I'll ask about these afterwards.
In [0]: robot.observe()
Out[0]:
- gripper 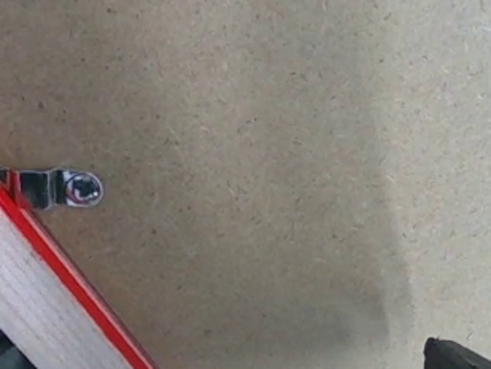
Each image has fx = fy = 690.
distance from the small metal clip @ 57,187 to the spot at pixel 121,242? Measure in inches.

0.8 inches

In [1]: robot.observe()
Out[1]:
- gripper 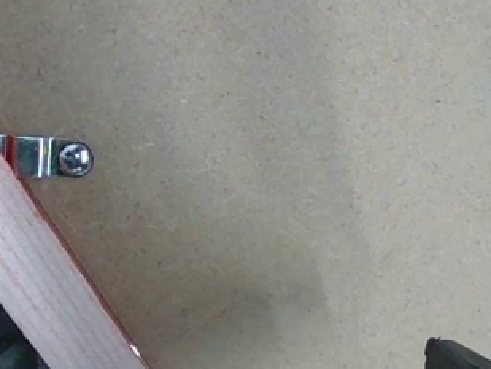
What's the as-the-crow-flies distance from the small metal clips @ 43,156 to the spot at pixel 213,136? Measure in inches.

1.6 inches

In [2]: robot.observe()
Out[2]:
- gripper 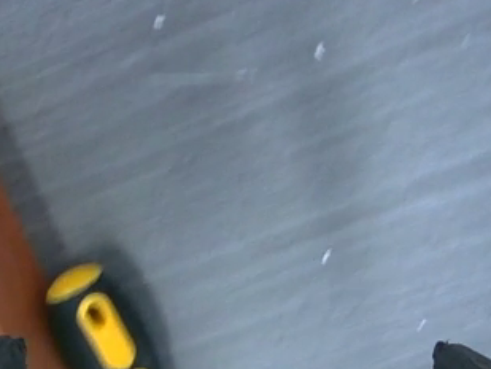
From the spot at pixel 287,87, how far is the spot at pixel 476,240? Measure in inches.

3.5 inches

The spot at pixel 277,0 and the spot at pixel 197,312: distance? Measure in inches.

4.6 inches

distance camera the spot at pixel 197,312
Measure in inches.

10.3 inches

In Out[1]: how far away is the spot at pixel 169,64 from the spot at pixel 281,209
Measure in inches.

1.8 inches

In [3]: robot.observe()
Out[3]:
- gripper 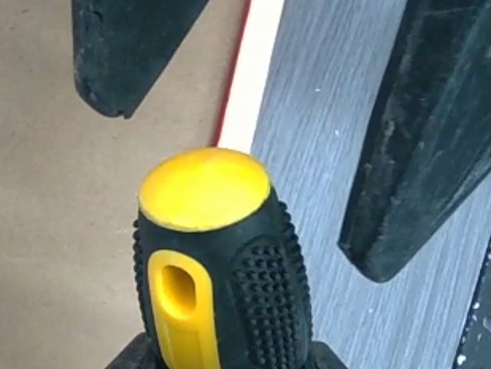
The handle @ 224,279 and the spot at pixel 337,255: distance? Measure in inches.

9.9 inches

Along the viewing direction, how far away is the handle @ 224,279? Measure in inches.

4.0 inches

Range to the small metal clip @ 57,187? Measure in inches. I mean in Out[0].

5.5 inches

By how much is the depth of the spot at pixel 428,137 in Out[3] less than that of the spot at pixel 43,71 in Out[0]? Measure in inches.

1.8 inches

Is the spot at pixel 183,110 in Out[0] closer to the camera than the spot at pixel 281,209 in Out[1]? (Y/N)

Y

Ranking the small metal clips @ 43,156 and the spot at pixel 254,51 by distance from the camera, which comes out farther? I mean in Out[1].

The spot at pixel 254,51

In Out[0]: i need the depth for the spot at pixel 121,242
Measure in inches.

5.9 inches

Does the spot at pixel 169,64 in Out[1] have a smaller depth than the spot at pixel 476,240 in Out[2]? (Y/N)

Y

